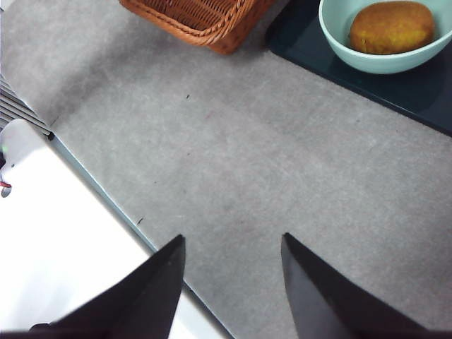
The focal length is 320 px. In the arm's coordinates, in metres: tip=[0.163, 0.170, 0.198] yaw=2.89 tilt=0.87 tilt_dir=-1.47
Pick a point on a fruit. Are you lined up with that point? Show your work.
Fruit: at (393, 27)
Where the gripper would land, going straight down: (309, 283)
Gap right in the picture ≈ 0.099 m
Gap up in the picture ≈ 0.202 m
Picture right, in the arm's axes = (cos(yaw), sin(yaw)) = (cos(2.89), sin(2.89)) = (-0.969, 0.249)
Picture up, in the arm's axes = (-sin(yaw), cos(yaw)) = (-0.249, -0.969)
Move = gap right × picture right + gap up × picture up = 0.099 × (-0.969, 0.249) + 0.202 × (-0.249, -0.969) = (-0.146, -0.171) m
Target = tip + move = (0.163, 0.170) + (-0.146, -0.171) = (0.017, -0.001) m
Length of the move = √((-0.146)² + (-0.171)²) = 0.225 m
Lined up (within 0.02 m)? 0.225 ≥ 0.02, so no
